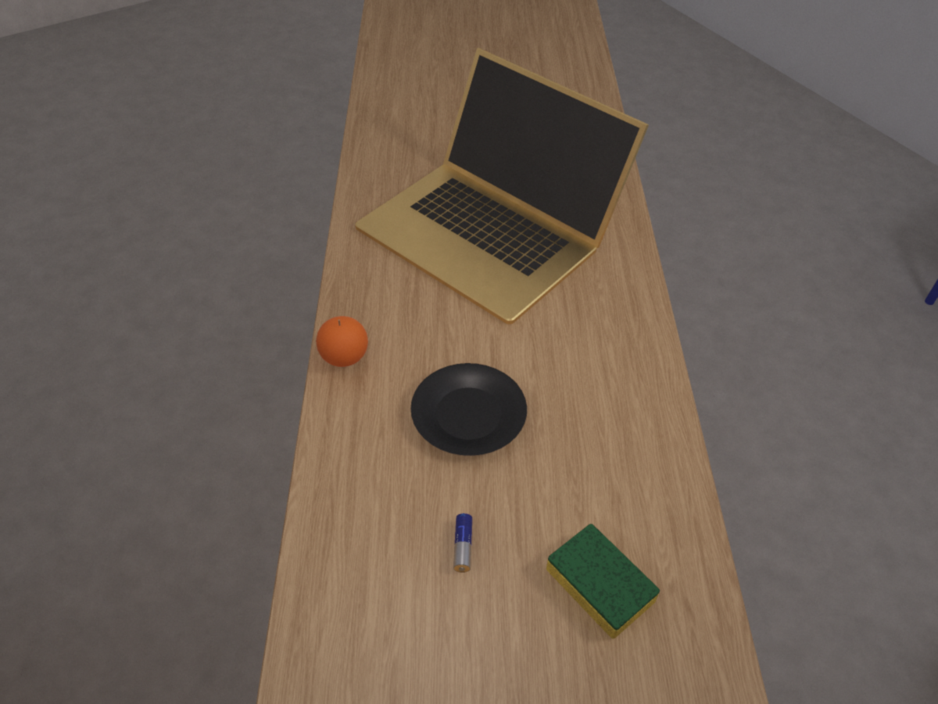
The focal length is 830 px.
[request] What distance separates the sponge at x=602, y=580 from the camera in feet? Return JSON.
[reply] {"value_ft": 3.2}
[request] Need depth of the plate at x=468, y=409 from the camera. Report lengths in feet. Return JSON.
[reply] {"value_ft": 3.8}
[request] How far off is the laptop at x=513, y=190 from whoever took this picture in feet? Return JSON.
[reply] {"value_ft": 4.8}
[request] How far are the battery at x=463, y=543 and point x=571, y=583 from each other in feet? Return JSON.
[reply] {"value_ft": 0.5}
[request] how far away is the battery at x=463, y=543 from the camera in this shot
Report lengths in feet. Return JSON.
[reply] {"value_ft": 3.3}
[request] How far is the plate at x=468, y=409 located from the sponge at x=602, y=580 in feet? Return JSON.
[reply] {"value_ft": 1.0}
